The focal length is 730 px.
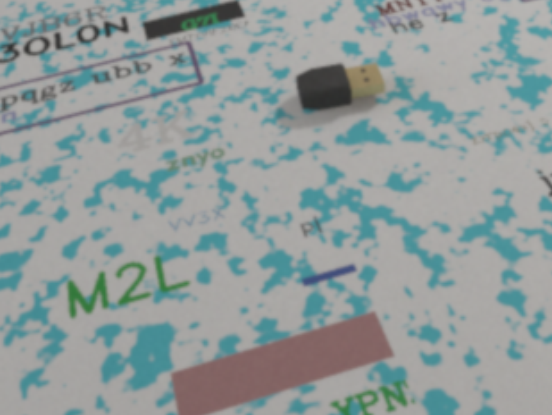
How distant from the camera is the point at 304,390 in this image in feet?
0.593

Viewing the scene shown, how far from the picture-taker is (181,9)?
304 mm

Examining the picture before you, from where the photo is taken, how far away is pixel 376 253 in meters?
0.206

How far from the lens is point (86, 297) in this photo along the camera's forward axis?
20.8 centimetres

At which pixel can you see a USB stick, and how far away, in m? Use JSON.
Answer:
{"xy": [338, 84], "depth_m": 0.244}

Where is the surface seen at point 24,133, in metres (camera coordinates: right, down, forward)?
(-0.090, -0.027, 0.261)

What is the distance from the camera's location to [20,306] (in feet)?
0.685

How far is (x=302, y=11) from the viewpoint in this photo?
0.293 m

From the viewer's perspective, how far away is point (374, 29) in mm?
279

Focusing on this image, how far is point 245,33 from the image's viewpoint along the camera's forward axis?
0.288 meters

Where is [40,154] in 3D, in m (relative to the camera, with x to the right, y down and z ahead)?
(-0.081, -0.018, 0.252)
